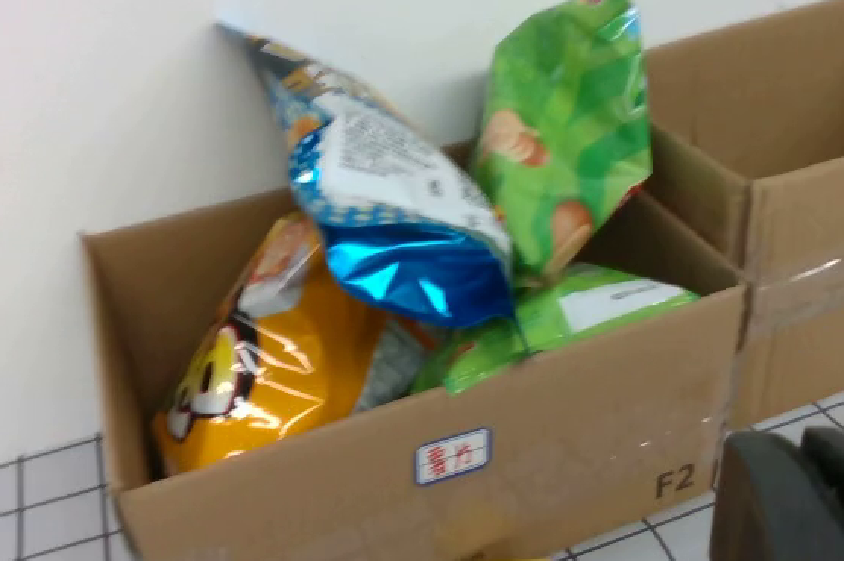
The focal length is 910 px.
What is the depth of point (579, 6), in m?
0.477
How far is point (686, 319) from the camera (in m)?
0.438
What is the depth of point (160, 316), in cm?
55.9
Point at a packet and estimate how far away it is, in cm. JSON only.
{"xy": [563, 143], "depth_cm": 48.1}
